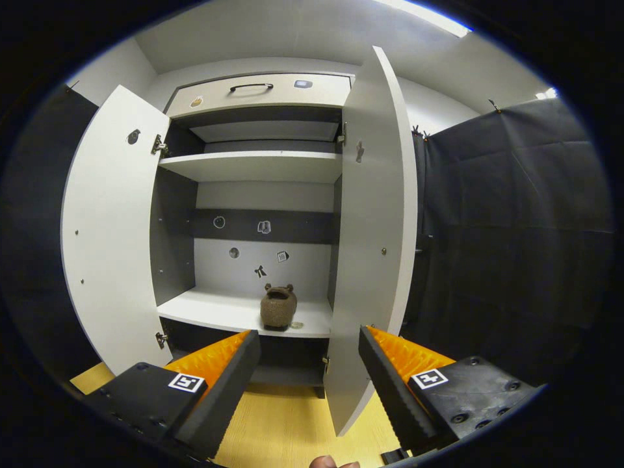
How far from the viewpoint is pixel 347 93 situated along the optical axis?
0.414 m

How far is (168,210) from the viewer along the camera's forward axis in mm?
502

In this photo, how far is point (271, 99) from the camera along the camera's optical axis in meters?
0.398

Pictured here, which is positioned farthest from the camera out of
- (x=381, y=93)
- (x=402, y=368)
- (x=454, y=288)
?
(x=454, y=288)

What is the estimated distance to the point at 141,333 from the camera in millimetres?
318

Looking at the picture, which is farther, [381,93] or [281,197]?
[281,197]

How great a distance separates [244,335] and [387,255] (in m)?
0.156

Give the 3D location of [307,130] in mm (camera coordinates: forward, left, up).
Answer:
(583, 13, 371)

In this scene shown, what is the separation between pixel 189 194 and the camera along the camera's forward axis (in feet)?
2.070

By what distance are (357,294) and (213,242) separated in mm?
613

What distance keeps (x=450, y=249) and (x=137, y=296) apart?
1.276 metres

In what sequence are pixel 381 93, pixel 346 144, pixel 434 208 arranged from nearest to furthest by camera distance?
pixel 381 93
pixel 346 144
pixel 434 208

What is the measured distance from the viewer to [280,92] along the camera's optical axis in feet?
1.307

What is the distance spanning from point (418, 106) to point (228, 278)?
179.9cm

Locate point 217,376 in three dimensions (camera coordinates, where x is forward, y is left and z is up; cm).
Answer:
(7.2, 4.6, -8.0)

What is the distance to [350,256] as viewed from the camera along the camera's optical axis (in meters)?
0.352

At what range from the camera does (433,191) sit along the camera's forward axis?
3.552 feet

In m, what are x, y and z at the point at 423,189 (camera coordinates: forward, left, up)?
(1.140, -0.695, 0.317)

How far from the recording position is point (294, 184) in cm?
73.2

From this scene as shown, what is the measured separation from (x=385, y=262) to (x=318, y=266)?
0.547 meters

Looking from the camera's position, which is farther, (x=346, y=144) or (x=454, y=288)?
(x=454, y=288)

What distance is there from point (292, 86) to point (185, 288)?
797 mm
